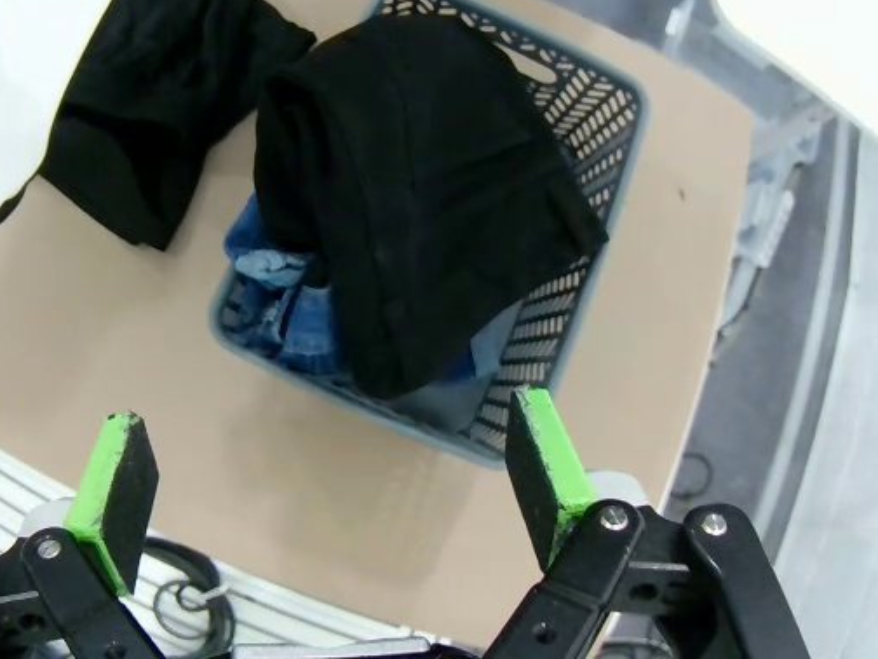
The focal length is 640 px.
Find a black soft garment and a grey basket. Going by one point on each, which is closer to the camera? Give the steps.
Black soft garment: at (411, 166), depth ≈ 36.8 cm
Grey basket: at (593, 105), depth ≈ 48.4 cm
Comparison: 36.8 < 48.4
Closer: black soft garment
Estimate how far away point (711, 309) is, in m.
0.541
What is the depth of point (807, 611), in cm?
106.3
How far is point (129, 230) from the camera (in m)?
0.506
